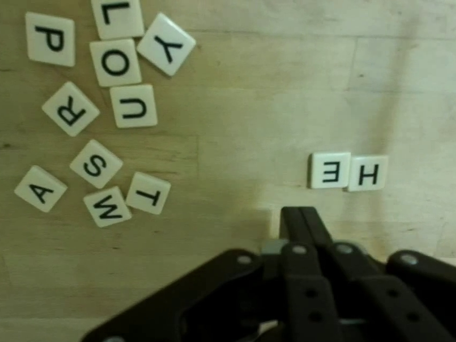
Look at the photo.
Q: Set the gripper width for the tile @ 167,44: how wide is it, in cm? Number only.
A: 1.9
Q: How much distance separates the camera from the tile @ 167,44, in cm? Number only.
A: 16.4
